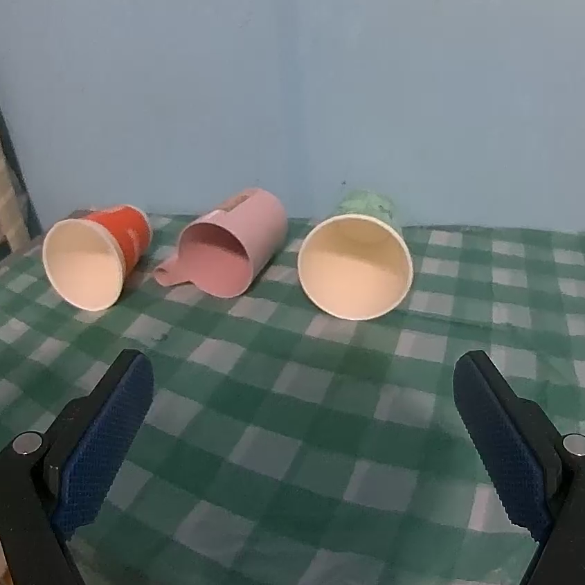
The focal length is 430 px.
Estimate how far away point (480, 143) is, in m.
0.410
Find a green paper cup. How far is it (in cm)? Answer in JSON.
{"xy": [354, 258], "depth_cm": 37.3}
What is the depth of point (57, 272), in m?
0.358
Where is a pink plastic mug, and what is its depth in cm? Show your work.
Pixel: (230, 264)
Opposite edges: (195, 284), (267, 192)
Apparent span = √((267 - 195)² + (284 - 192)²) = 117 px
Physical span ≈ 11.0 cm
Depth = focal length × physical span / apparent span = 430 × 11.0 / 117 = 40.4 cm
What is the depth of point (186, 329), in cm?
33.2
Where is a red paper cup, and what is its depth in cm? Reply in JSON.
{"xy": [92, 252], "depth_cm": 38.1}
